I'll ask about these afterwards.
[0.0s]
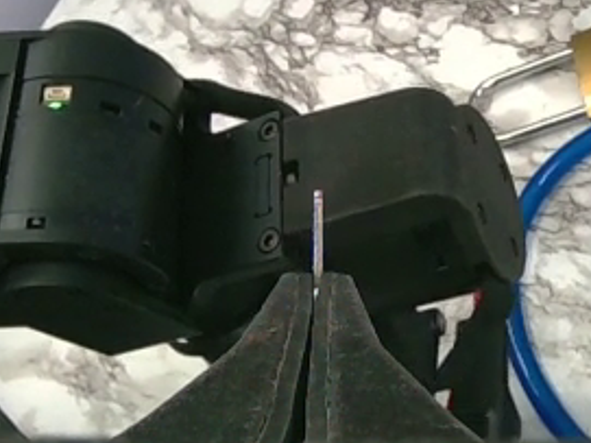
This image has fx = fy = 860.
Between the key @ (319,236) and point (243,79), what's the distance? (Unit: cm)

~41.7 cm

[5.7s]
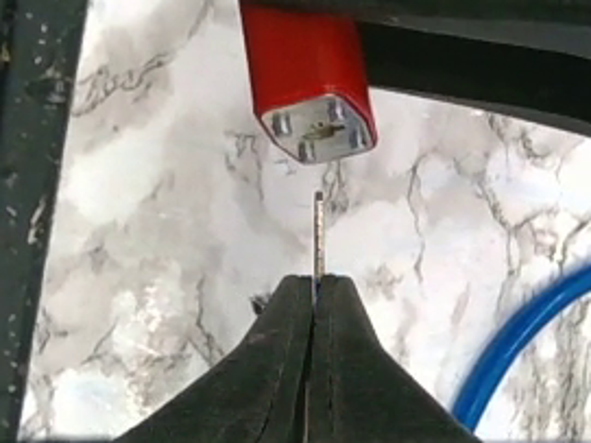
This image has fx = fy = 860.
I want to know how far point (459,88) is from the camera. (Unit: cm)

~16.8 cm

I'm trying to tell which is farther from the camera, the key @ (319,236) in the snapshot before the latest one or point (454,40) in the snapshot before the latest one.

point (454,40) in the snapshot before the latest one

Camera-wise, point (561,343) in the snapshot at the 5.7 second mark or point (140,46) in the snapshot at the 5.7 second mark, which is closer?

point (140,46) in the snapshot at the 5.7 second mark

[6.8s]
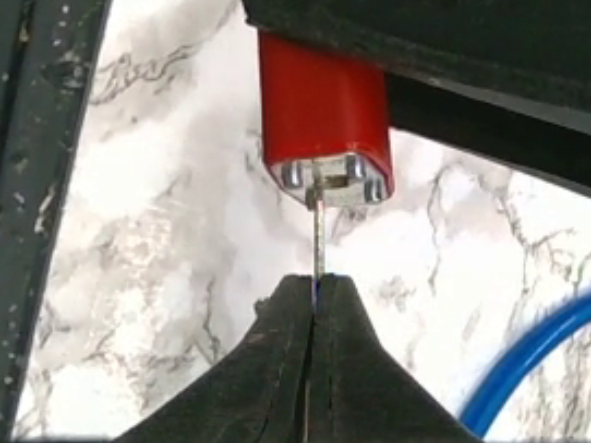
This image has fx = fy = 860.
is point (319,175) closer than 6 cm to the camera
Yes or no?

no

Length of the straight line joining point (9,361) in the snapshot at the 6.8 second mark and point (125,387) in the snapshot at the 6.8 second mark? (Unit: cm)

~4.3 cm

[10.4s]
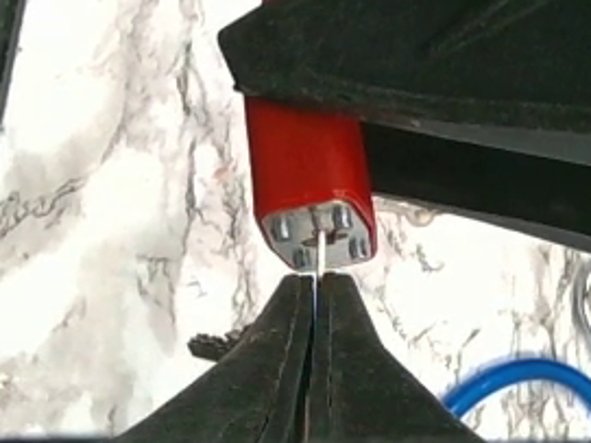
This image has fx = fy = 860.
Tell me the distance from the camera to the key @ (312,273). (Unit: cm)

~13.9 cm

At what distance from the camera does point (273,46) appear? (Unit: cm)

~14.1 cm

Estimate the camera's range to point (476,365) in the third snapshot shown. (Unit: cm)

~38.8 cm

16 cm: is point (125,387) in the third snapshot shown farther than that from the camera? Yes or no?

yes

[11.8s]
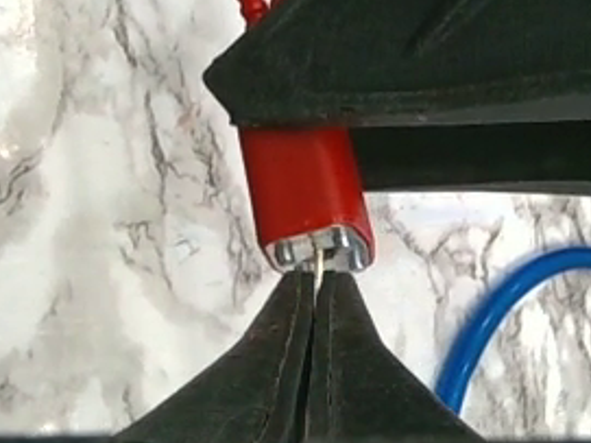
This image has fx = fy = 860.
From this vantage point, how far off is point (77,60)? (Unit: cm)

~32.3 cm

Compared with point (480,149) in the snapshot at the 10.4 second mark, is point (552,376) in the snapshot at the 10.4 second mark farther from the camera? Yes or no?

yes

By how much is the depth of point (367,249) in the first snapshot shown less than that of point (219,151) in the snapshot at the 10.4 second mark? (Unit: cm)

12.6 cm

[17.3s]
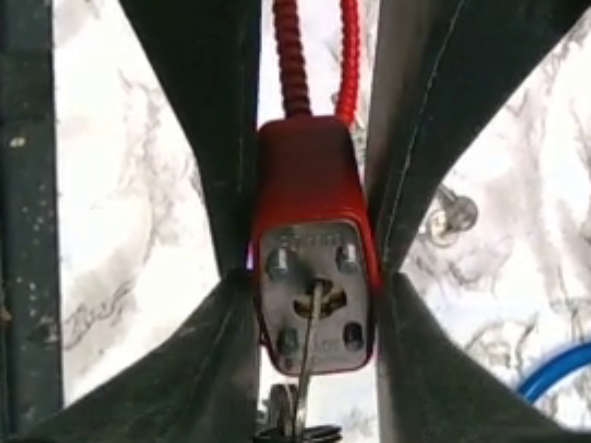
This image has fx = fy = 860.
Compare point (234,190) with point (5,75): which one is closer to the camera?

point (234,190)

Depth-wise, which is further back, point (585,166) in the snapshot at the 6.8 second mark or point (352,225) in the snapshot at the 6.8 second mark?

point (352,225) in the snapshot at the 6.8 second mark

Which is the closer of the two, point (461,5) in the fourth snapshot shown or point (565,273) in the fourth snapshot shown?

point (461,5) in the fourth snapshot shown

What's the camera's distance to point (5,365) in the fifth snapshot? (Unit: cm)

~30.4 cm

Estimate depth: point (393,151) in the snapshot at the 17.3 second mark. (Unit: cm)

~12.6 cm

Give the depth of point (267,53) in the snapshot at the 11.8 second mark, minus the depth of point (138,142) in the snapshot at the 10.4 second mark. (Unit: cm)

-20.3 cm

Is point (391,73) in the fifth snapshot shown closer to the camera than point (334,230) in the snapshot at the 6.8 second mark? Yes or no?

yes

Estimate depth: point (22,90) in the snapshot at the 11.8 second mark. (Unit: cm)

~31.3 cm

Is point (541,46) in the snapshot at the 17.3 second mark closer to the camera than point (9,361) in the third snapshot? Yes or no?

yes

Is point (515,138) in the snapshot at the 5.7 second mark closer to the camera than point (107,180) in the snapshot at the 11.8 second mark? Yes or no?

no

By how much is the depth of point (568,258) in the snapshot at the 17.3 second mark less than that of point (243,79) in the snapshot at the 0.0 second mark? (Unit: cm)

15.1 cm

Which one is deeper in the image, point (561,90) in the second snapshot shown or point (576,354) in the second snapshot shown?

point (576,354) in the second snapshot shown

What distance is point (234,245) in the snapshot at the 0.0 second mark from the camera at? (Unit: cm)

~24.0 cm

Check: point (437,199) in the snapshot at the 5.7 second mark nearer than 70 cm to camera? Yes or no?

yes

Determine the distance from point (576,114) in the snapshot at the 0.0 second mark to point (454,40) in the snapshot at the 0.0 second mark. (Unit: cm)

~10.8 cm

